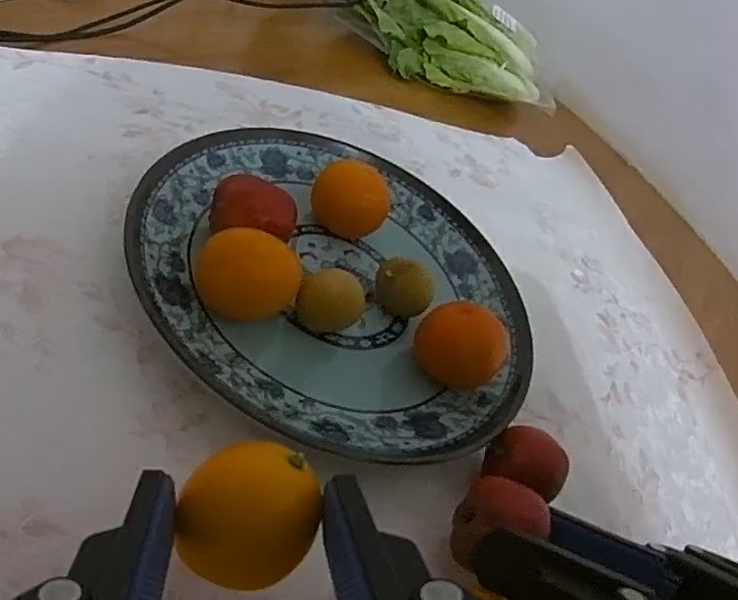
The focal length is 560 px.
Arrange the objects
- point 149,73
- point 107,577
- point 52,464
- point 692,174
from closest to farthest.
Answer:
point 107,577 < point 52,464 < point 149,73 < point 692,174

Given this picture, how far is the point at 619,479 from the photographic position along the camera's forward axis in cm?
24.0

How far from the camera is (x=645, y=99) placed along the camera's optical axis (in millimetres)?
597

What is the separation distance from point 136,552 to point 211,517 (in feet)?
0.094

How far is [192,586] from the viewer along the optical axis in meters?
0.131

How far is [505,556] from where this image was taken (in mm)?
138

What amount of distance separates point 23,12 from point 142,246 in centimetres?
29.2

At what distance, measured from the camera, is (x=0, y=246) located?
173 millimetres

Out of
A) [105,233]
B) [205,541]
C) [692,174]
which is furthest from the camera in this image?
[692,174]

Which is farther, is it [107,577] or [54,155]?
[54,155]

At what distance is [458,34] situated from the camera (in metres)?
0.471

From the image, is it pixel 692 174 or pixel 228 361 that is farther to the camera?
pixel 692 174

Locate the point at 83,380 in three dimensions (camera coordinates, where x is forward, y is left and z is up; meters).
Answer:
(0.156, 0.088, -0.025)

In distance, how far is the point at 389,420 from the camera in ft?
0.630

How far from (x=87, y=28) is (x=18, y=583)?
0.360 meters

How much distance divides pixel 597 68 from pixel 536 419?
0.559 metres

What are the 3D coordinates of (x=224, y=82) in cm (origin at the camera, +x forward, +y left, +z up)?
(32.9, 8.6, 14.1)

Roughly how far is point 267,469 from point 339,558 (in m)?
0.026

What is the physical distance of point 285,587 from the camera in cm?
14.3

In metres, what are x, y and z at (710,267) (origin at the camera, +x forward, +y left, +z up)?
(0.552, -0.397, 0.044)

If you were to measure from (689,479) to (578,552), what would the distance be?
15.3cm

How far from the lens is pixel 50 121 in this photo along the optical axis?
0.233 m

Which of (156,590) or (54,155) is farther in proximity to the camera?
(54,155)
